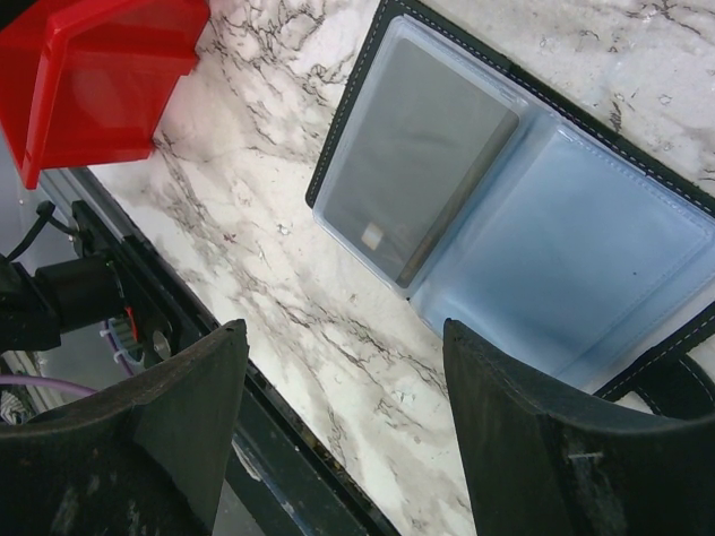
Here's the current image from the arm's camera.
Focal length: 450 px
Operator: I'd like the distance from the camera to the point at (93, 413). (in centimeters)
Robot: 7.5 centimeters
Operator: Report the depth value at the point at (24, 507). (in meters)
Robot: 0.056 meters
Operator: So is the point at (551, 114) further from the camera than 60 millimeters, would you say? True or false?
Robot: true
